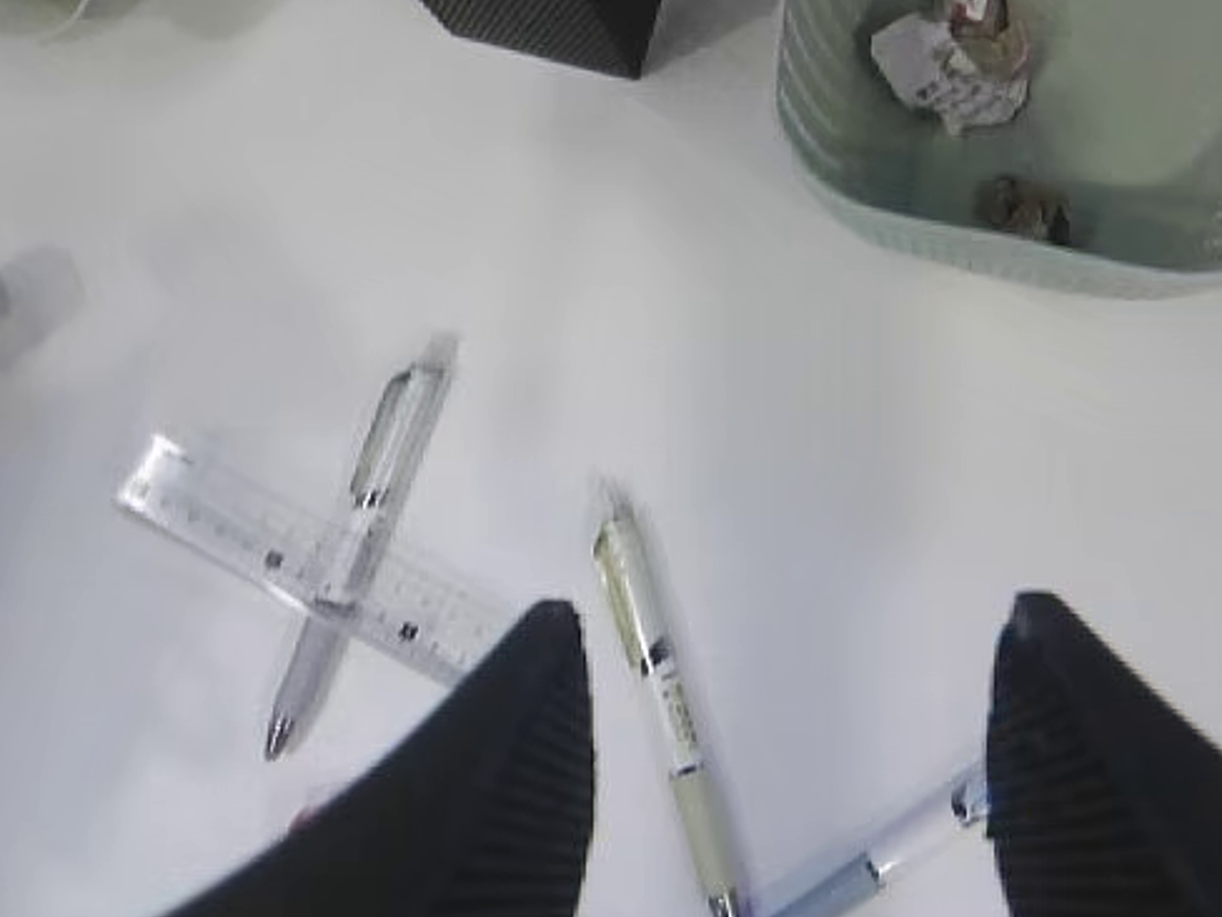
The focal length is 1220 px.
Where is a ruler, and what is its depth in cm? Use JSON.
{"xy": [436, 627], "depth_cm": 40.7}
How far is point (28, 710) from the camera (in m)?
0.420
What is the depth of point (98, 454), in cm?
43.1
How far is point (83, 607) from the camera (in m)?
0.423
